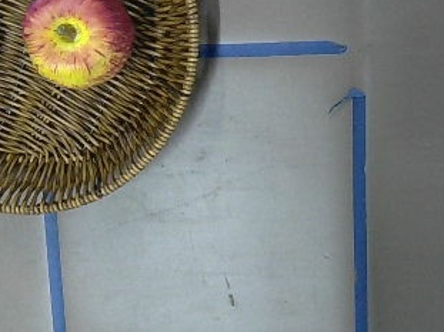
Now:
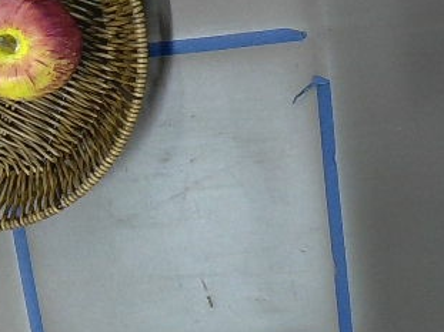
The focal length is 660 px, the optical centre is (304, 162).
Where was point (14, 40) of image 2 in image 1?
[75, 30]
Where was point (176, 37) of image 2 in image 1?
[222, 41]
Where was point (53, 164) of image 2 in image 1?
[93, 154]
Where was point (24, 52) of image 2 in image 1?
[84, 41]
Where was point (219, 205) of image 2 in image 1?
[248, 206]
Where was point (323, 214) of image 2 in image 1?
[348, 221]
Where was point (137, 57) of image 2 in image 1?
[188, 56]
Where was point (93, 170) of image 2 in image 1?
[134, 161]
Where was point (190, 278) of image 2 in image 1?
[214, 275]
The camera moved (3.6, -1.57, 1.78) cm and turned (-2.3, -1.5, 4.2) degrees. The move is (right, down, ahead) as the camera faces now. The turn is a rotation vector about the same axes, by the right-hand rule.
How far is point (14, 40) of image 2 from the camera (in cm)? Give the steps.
Match in image 1: (75, 30)
Lens distortion: small
Without the rotation = (75, 30) rotated by (2.3, 1.5, -4.2) degrees = (82, 20)
Shift in x = 82 − 14 = 68 px
Pixels from centre = 82 − 304 = -222 px
Depth = (focal length × move right − pixels from centre × move ahead) / shift = (660 × 3.6 − (-222) × 1.78) / 68 = (2376 − (-395.16)) / 68 = 2771.16 / 68 = 40.8 cm
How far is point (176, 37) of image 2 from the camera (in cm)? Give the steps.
Match in image 1: (222, 41)
Lens distortion: small
Without the rotation = (222, 41) rotated by (2.3, 1.5, -4.2) degrees = (229, 20)
Shift in x = 229 − 176 = 53 px
Pixels from centre = 229 − 304 = -75 px
Depth = (focal length × move right − pixels from centre × move ahead) / shift = (660 × 3.6 − (-75) × 1.78) / 53 = (2376 − (-133.5)) / 53 = 2509.5 / 53 = 47.3 cm
